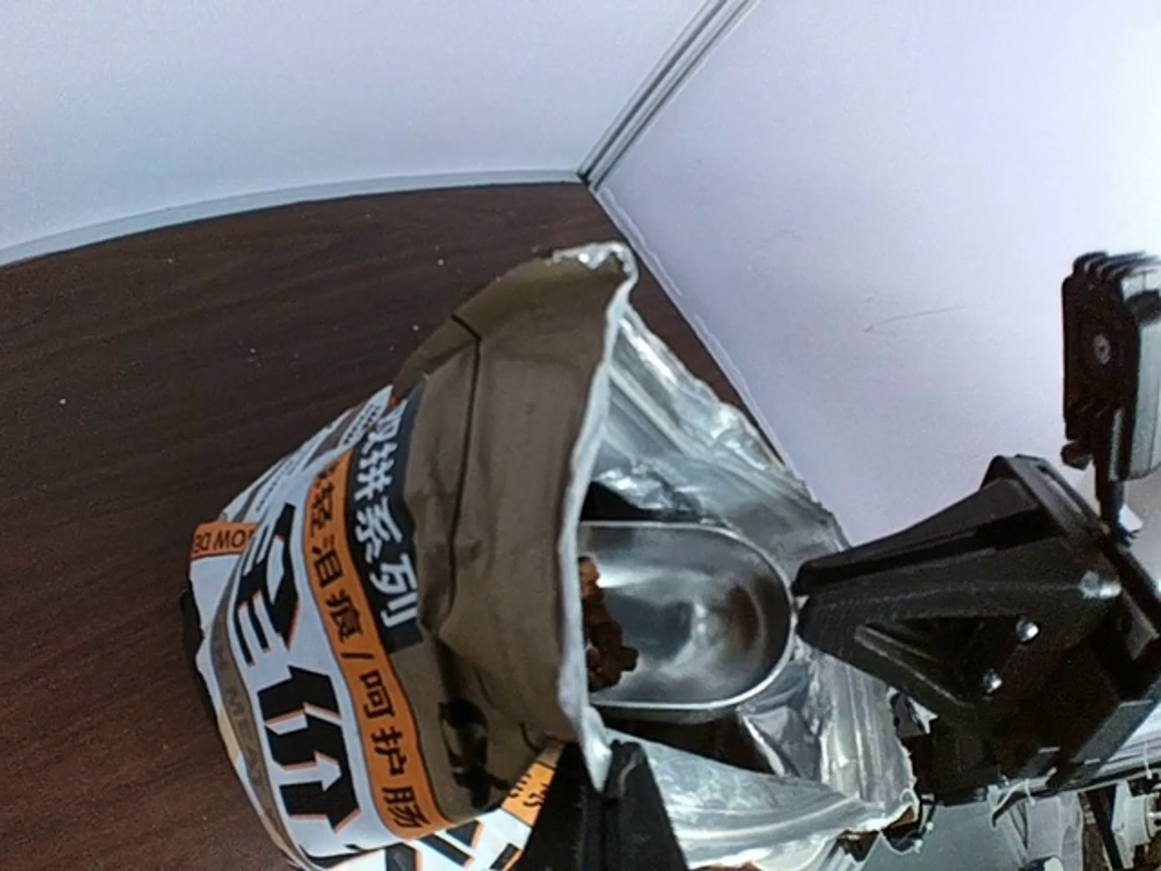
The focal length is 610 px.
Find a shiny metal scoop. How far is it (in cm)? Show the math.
Pixel: (695, 597)
Edges: (685, 525), (685, 723)
Span in the image = 723 - 525 = 198 px
Actual span ≈ 5.4 cm
Distance = focal length · actual span / span in the image = 610 · 5.4 / 198 = 16.6 cm
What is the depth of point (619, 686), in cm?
15.1
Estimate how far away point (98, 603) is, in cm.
26.1
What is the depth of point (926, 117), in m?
0.487
